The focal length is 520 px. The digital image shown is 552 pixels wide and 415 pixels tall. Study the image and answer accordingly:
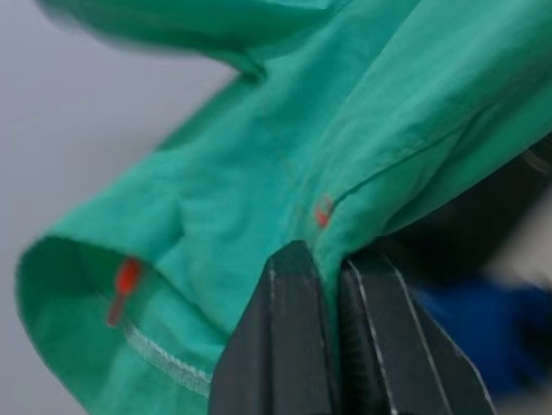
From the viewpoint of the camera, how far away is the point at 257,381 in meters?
0.06

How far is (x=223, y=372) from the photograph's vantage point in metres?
0.07

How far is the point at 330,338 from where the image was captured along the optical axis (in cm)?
6.8

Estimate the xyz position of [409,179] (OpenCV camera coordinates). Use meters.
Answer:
(0.022, -0.005, 0.086)

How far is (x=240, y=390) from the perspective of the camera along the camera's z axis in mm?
63

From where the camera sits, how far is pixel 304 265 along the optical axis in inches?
3.04

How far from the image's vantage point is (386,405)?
60 mm

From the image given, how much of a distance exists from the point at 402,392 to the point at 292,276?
0.88 inches

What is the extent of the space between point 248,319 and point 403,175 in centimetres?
3.5

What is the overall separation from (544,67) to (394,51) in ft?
0.11

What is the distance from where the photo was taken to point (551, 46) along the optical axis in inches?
3.55

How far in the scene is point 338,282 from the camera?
0.08m

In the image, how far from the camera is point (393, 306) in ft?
0.24

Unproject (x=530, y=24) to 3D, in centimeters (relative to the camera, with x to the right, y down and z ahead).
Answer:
(4.4, -3.2, 9.0)

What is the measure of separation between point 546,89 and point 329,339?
0.06m

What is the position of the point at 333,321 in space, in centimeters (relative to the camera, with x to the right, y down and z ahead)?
(0.8, 1.7, 7.7)
